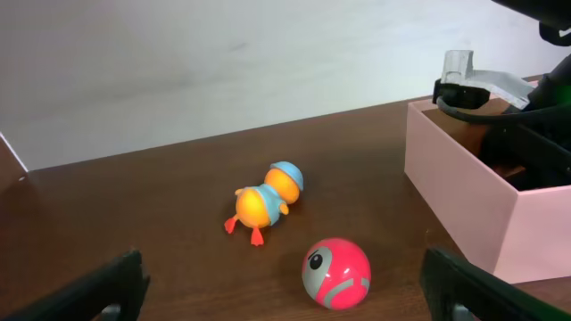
Which has the lower depth value, the spot at pixel [153, 135] or the spot at pixel [216, 30]?
[A] the spot at pixel [216, 30] [B] the spot at pixel [153, 135]
A
Can you tell if the spot at pixel [479, 269] is closer to the camera than the spot at pixel [403, 45]?
[A] No [B] Yes
B
depth from camera for the spot at pixel [436, 72]
[A] 60.2 cm [B] 85.3 cm
A
does the spot at pixel [224, 66] sit further than 40 cm away from the lens
[A] No [B] Yes
B
